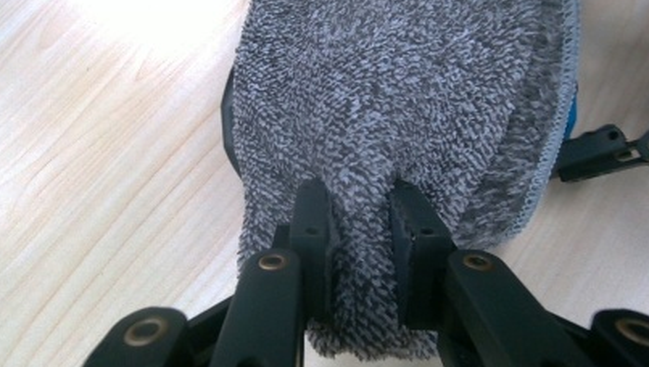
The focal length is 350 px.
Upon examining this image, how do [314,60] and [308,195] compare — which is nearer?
[308,195]

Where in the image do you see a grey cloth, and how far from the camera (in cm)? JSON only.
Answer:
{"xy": [400, 97], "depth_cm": 11.7}

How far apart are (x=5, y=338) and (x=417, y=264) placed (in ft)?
0.64

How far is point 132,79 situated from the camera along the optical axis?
191 millimetres

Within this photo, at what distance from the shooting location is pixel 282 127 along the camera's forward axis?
128 millimetres

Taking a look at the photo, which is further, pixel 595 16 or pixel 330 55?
pixel 595 16

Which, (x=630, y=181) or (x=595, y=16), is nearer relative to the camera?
(x=630, y=181)

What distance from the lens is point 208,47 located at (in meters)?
0.19

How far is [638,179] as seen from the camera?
0.15 metres

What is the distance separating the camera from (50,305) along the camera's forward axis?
162 millimetres

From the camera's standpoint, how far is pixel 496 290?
0.06 metres

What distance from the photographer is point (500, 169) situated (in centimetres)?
10.9

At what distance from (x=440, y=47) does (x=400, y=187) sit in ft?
0.21

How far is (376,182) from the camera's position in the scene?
9.7 centimetres

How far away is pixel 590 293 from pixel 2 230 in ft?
0.91

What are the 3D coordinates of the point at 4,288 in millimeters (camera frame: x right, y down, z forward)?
(-156, 51, 166)

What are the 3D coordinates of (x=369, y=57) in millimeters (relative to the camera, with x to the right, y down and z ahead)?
(17, -47, 130)
